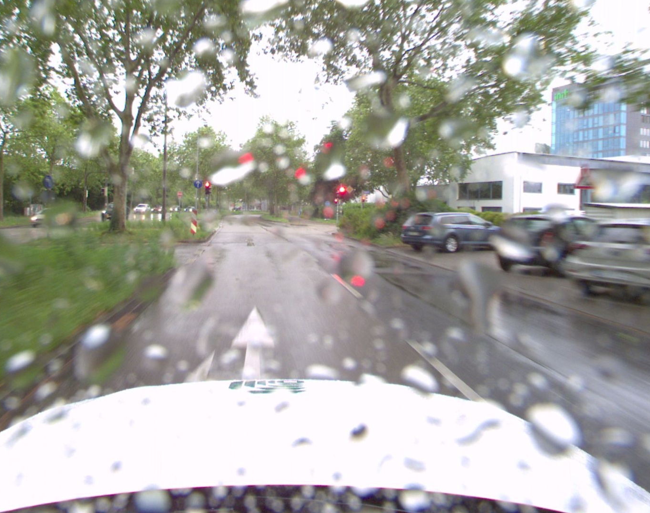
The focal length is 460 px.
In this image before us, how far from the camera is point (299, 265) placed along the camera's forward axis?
1219 centimetres

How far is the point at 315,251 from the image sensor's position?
1657 centimetres

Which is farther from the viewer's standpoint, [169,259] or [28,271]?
[169,259]

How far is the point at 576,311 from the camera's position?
8193 mm

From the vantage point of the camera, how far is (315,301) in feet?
25.4

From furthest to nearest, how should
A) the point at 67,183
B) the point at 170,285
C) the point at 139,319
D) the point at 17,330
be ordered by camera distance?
the point at 67,183 → the point at 170,285 → the point at 139,319 → the point at 17,330

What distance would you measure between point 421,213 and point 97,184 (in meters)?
66.3

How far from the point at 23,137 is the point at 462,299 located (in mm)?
38340

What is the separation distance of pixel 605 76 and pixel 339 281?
332 inches

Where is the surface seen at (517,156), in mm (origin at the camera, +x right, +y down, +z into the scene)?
(23757, -12672, 61186)

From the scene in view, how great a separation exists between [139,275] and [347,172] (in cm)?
5523

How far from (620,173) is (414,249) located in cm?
6133

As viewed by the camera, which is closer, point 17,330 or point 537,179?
point 17,330

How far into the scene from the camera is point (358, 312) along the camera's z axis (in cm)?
699

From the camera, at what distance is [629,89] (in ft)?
43.0

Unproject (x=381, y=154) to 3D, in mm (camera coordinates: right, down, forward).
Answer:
(6221, -11852, 54462)

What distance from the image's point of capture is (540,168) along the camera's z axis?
6316cm

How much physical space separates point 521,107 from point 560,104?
8.31m

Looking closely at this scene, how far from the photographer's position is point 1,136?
3424 cm

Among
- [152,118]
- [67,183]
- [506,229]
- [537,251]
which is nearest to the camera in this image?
[537,251]

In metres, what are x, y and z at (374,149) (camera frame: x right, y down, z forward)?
(5.81, -13.31, 57.98)

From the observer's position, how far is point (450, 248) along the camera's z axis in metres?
17.6

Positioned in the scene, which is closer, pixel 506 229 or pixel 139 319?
pixel 139 319
